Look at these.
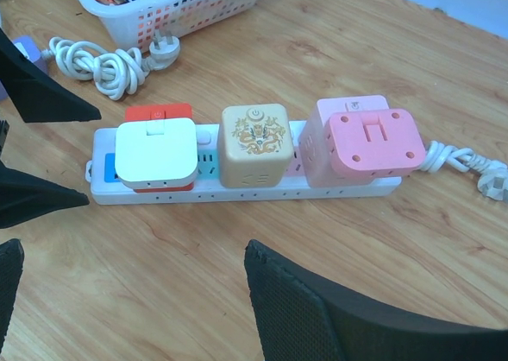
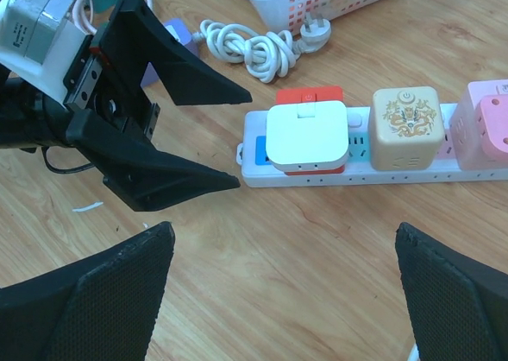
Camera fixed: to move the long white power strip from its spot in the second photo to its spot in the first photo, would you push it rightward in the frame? no
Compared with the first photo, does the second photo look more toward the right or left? left
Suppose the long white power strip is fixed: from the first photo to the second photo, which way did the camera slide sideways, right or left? left
